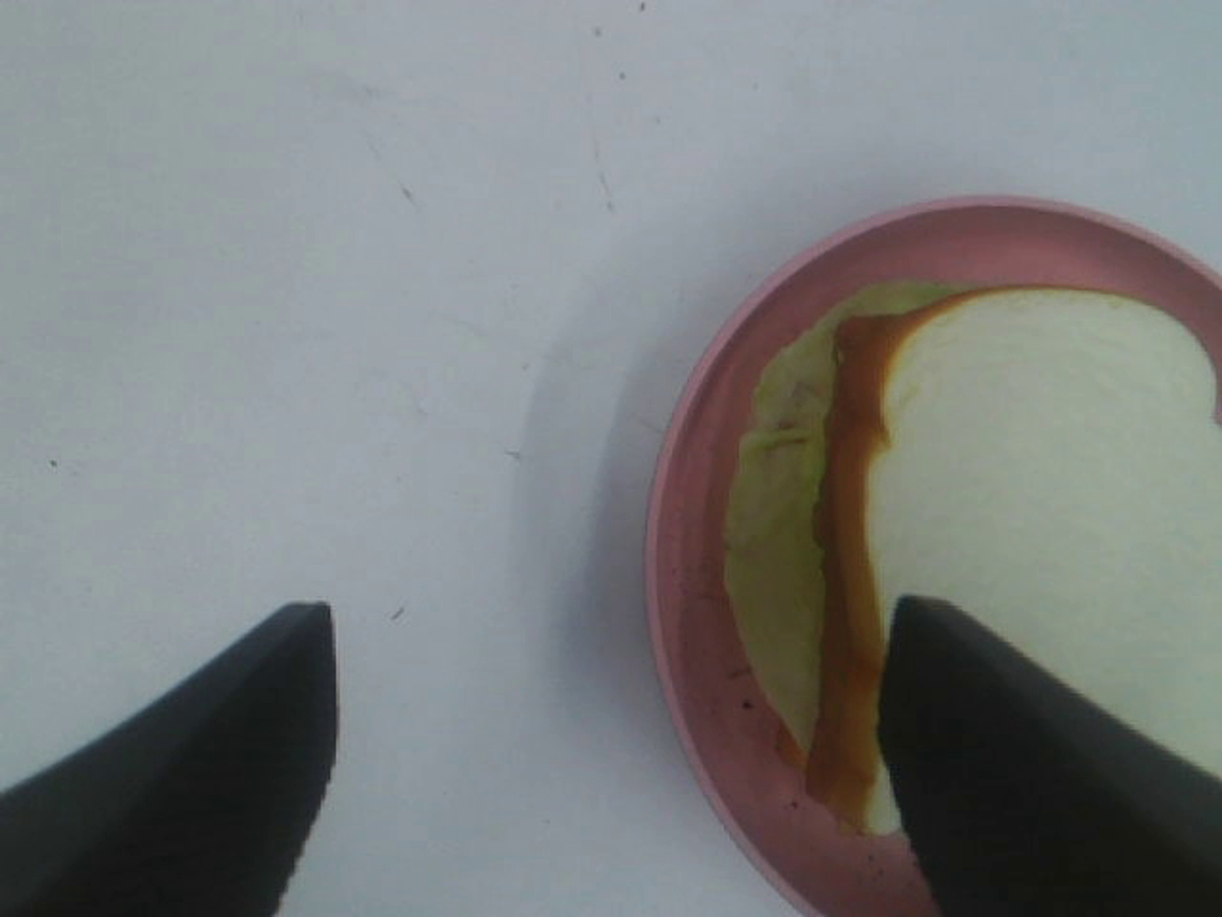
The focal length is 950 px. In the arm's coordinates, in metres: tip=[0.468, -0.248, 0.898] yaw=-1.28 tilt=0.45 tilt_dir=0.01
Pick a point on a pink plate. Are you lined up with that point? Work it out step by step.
Pink plate: pixel (982, 239)
Spot straight below the gripper: (524, 565)
Offset right in the image ~ 0.127 m
Offset up in the image ~ 0.093 m
Image right, in the arm's axes = (cos(yaw), sin(yaw)) = (cos(-1.28), sin(-1.28)) = (0.287, -0.958)
Image up, in the arm's axes = (-sin(yaw), cos(yaw)) = (0.958, 0.287)
Move = offset right * image right + offset up * image up = 0.127 * (0.287, -0.958) + 0.093 * (0.958, 0.287) = (0.126, -0.095) m
Goal = tip + move = (0.468, -0.248) + (0.126, -0.095) = (0.594, -0.343) m
Distance to move = sqrt(0.126**2 + (-0.095)**2) = 0.158 m
Lined up (within 0.02 m)? 0.158 >= 0.02, so no
